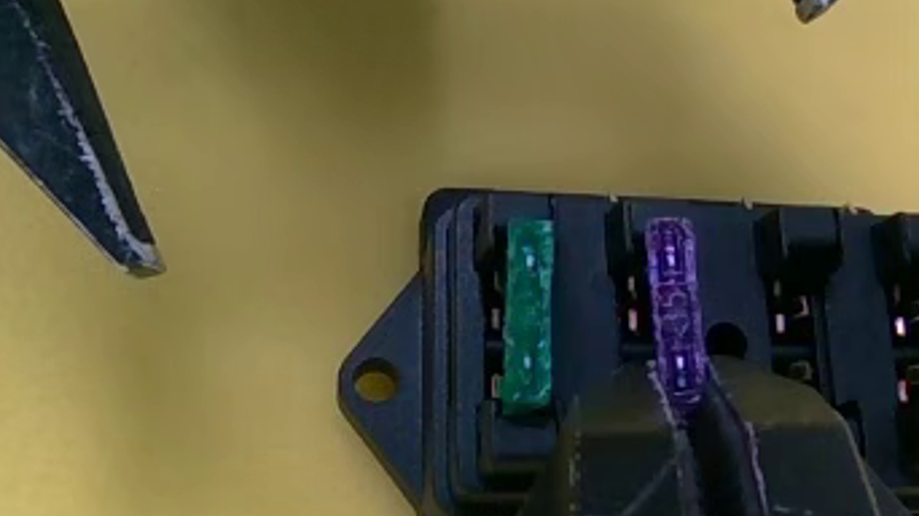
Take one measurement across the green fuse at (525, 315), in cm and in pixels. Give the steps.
Physical size ≈ 2.1 cm
Endpoints: (525, 221), (525, 412)
Apparent size = 412 - 221 = 191 px
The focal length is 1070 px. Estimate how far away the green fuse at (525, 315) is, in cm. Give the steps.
Depth = focal length × physical size / apparent size = 1070 × 2.1 / 191 = 11.8 cm
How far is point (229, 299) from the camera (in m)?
0.13
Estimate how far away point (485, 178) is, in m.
0.14
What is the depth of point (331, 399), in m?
0.13
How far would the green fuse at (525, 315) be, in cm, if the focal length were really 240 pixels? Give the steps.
Depth = focal length × physical size / apparent size = 240 × 2.1 / 191 = 2.6 cm
